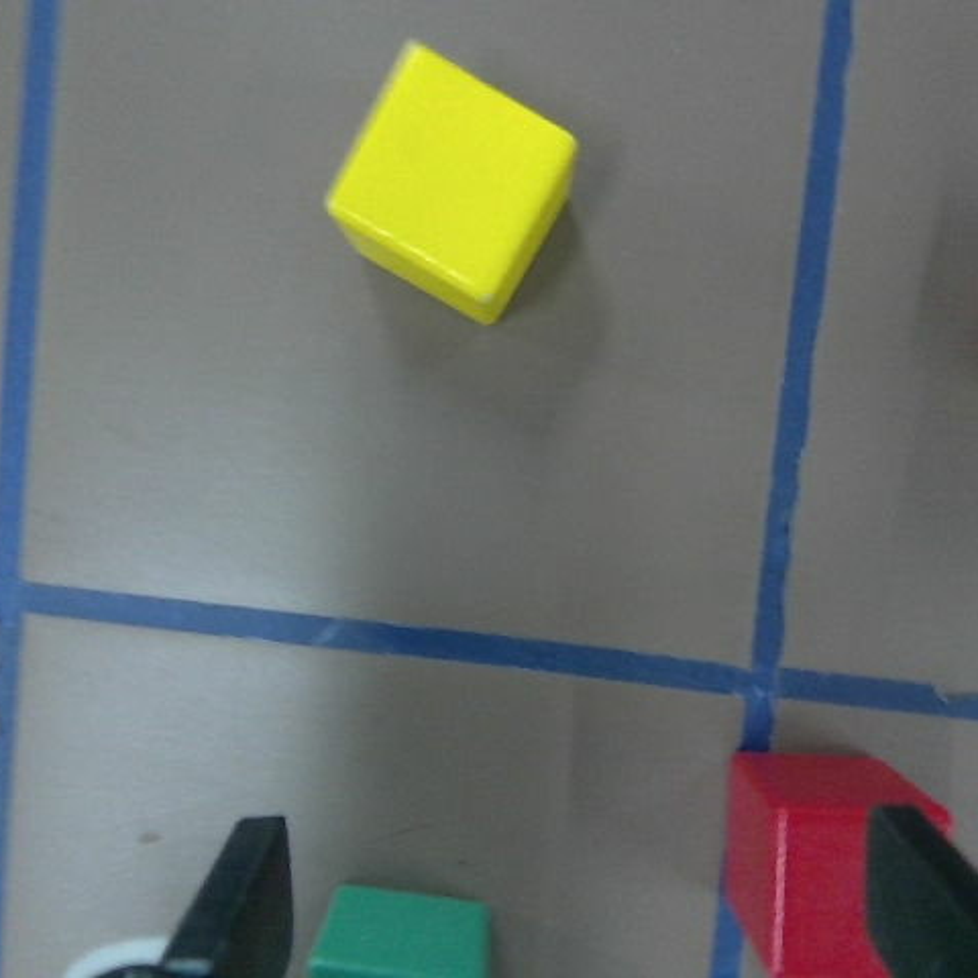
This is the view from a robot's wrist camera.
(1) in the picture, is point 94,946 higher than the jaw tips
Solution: No.
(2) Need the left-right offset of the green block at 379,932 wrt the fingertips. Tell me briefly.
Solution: Estimate: 4.8 cm left.
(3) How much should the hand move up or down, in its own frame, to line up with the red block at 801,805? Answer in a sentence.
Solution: Move the gripper 4.2 cm down.
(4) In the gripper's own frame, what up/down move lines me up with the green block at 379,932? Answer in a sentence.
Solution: It's 9.0 cm down.
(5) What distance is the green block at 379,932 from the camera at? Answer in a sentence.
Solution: That's 28.8 cm.
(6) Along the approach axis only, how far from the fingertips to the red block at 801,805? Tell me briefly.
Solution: About 10.3 cm along the axis.
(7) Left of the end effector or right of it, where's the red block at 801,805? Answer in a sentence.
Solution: I'd say right.
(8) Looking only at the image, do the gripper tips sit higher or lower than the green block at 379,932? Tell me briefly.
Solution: In the image, the gripper tips appear higher than the green block at 379,932.
